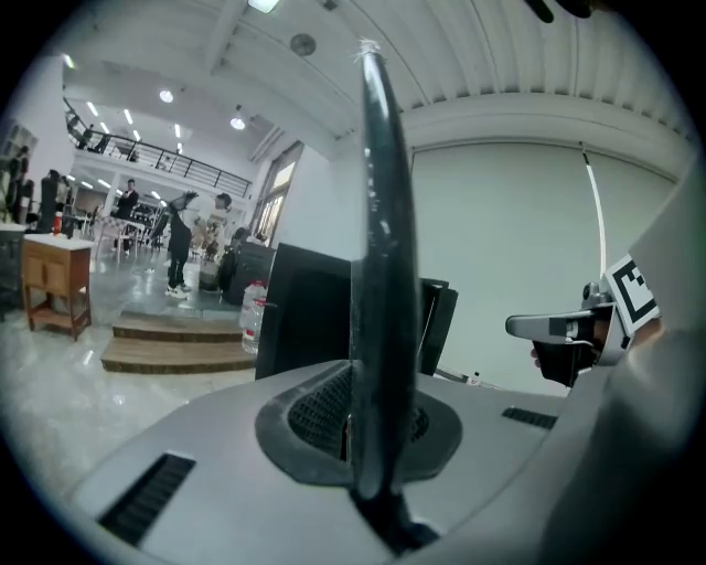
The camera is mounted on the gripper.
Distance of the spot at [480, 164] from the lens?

1.23 m.

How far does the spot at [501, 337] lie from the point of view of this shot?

1.03 m.

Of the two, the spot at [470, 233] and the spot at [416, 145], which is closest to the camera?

The spot at [470, 233].

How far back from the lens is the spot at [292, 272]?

0.26 m.

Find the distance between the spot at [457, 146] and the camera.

1.38 m.

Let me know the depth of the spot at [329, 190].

2.22 m.

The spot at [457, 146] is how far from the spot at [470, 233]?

1.09 m.

